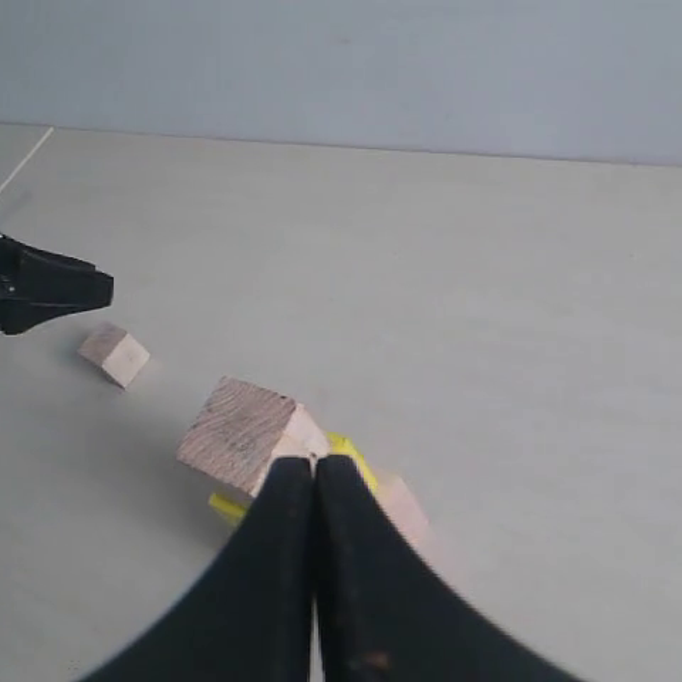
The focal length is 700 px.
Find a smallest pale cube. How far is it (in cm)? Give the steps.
Position in the image: (110, 347)
Edges: (92, 333), (138, 371)
Apparent size = sqrt((138 - 92)^2 + (371 - 333)^2) = 60 px
Actual size: about 5.5 cm
Distance = focal length * actual size / apparent size = 700 * 5.5 / 60 = 64.2 cm
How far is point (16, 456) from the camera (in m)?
0.653
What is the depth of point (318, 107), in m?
0.717
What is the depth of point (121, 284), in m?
0.746
